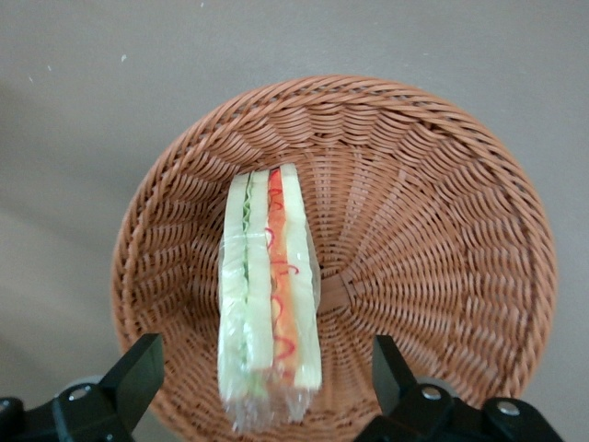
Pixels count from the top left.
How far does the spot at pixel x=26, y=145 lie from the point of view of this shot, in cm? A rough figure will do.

28

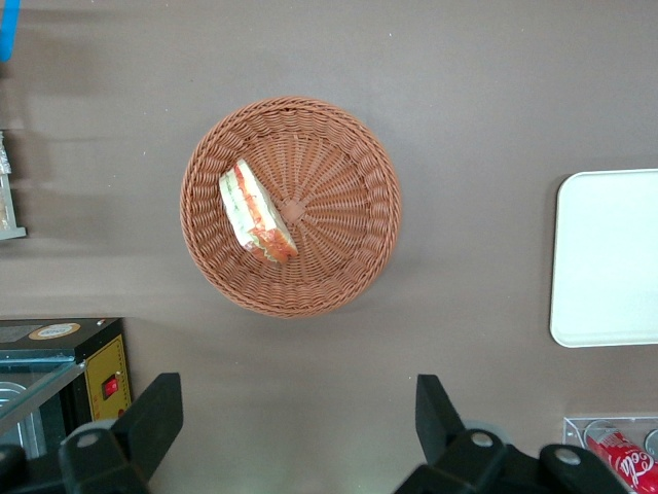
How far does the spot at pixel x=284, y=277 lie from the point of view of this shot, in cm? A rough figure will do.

59

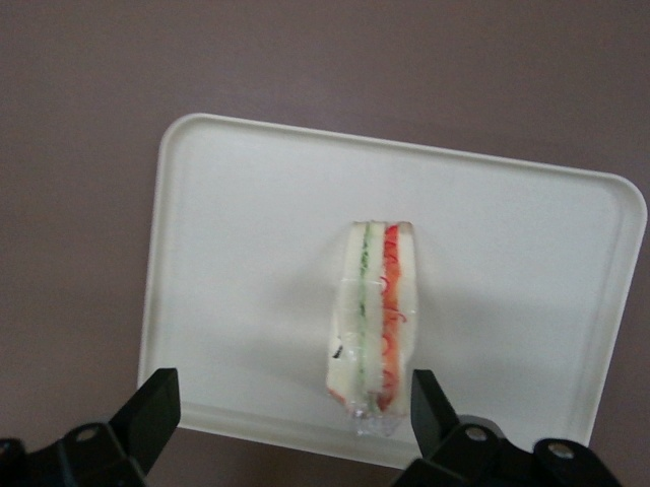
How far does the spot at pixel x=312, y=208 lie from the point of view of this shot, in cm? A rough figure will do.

32

